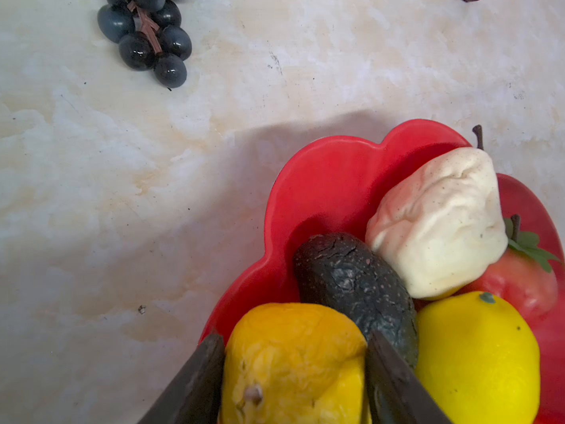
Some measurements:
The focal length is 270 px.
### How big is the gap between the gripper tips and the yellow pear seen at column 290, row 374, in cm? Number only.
2.1

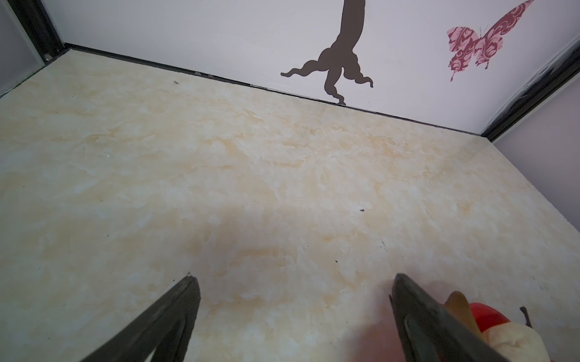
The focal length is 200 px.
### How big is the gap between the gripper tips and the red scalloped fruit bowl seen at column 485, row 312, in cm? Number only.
27.2

